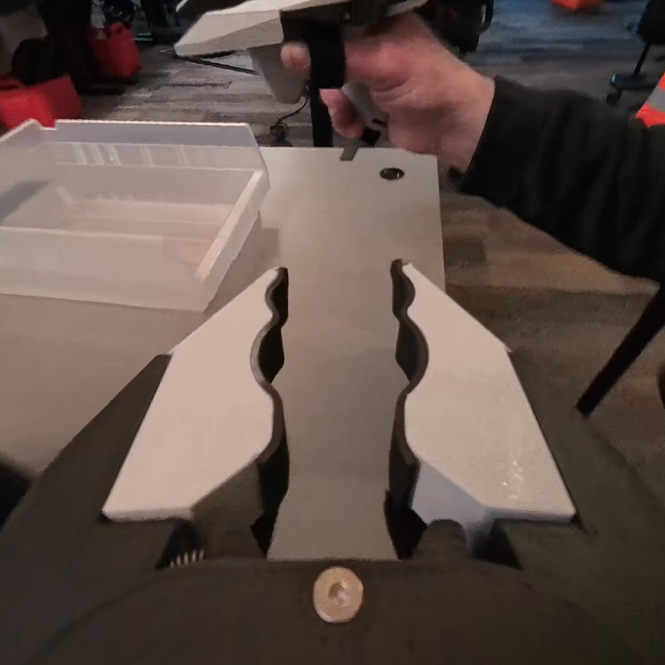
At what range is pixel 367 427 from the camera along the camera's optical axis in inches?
12.48

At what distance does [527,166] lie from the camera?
282 mm

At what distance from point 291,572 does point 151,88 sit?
3.456 meters

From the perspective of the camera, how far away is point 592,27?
3127mm

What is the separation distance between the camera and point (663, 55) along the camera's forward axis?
8.342 feet

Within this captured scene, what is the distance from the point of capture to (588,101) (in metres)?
0.270

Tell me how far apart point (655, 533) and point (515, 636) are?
0.030 meters

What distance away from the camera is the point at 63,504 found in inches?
2.57

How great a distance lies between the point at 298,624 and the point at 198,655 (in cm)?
1.1

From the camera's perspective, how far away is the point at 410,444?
7.3 cm

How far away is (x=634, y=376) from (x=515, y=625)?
1.326 meters

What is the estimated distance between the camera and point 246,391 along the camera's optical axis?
8.4 cm

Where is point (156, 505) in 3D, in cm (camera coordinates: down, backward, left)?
(2.6, -6.5, 2.7)

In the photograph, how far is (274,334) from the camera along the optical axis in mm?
104

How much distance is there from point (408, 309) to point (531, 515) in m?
0.057

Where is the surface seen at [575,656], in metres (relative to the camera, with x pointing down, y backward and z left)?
(0.035, -0.046, -0.026)

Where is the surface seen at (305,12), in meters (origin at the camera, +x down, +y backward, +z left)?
(-0.174, -0.213, 0.014)
